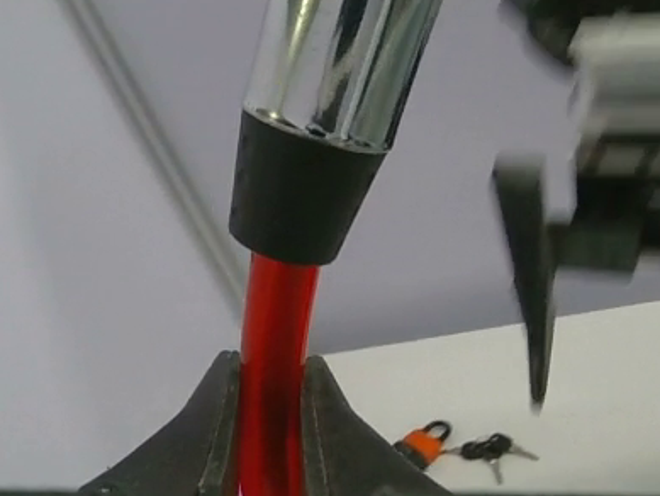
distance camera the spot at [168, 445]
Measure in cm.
Approximately 8.9 centimeters.

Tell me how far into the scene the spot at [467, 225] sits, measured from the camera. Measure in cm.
Approximately 87.8 centimeters.

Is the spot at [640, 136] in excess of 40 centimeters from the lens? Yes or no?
No.

